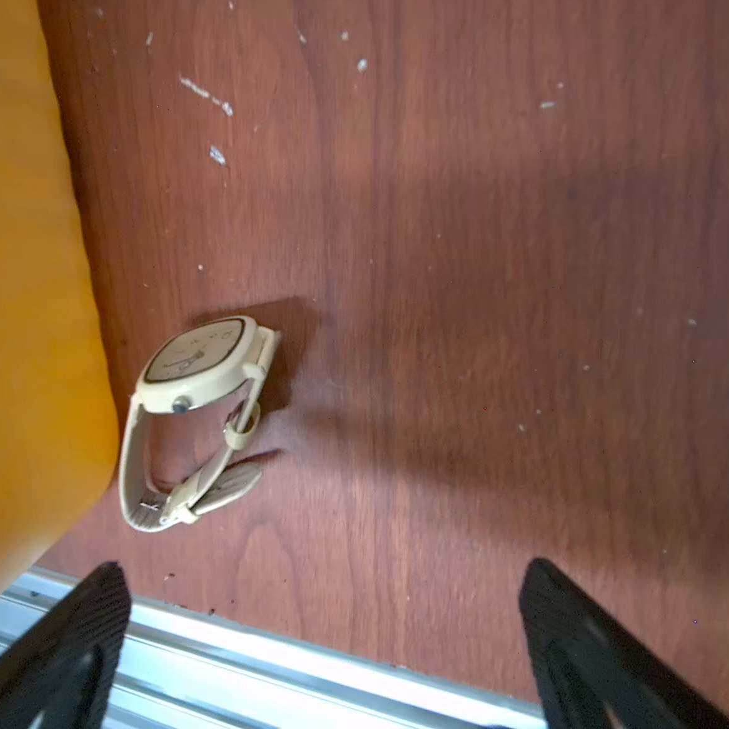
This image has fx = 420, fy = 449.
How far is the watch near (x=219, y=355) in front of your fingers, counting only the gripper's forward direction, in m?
About 0.036 m, forward only.
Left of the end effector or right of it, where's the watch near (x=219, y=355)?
Should be left.
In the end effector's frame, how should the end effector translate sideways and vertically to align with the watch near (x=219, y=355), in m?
Shift 0.029 m left and 0.037 m up.
